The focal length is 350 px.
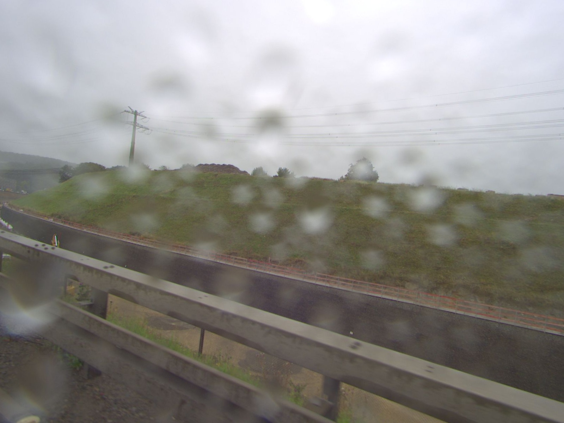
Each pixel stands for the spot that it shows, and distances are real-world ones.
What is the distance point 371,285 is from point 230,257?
24.4 m

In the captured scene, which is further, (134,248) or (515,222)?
(134,248)

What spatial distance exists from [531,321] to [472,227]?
15594 mm

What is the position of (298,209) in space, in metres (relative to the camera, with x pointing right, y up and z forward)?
(3.05, 0.33, 64.51)

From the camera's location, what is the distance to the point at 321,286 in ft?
144

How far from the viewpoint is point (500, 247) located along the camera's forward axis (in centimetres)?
4311

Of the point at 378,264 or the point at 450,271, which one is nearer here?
the point at 450,271

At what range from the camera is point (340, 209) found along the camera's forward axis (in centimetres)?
6040

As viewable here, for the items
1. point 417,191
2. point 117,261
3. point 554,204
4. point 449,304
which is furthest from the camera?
point 117,261

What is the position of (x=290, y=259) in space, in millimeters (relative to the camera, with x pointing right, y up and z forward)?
(1197, -6872, 51534)

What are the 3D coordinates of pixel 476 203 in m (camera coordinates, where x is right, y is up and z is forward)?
(30.45, 1.15, 55.03)

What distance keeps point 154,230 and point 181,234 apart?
31.6 feet

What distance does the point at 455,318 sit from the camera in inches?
1386

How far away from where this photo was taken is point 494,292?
37361 millimetres

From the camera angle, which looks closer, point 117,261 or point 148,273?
point 148,273

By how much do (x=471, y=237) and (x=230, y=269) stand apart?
33.9 metres

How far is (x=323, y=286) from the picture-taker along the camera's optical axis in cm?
4360

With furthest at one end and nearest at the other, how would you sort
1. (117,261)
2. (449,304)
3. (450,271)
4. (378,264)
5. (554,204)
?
1. (117,261)
2. (554,204)
3. (378,264)
4. (450,271)
5. (449,304)

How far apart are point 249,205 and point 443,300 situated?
44.4 meters

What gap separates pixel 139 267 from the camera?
66463 mm

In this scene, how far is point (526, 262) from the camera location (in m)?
40.2

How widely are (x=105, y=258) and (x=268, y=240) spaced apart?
40689 mm

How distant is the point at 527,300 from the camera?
117ft
